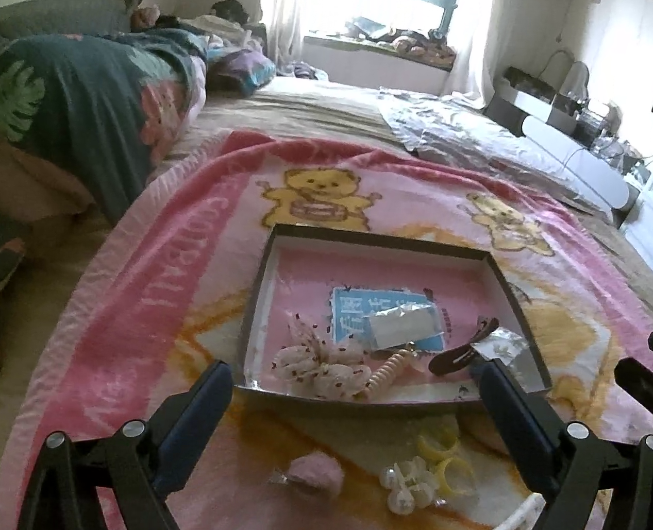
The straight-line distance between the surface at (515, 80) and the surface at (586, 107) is 82.5 centimeters.
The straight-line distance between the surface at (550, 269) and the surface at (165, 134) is 68.8 centimeters.
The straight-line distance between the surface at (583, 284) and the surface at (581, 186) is 148.5 centimeters.
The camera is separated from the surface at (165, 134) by 42.2 centimeters.
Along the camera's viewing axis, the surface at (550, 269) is 46.7 centimeters out.
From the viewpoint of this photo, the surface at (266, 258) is 35.5 centimeters away.
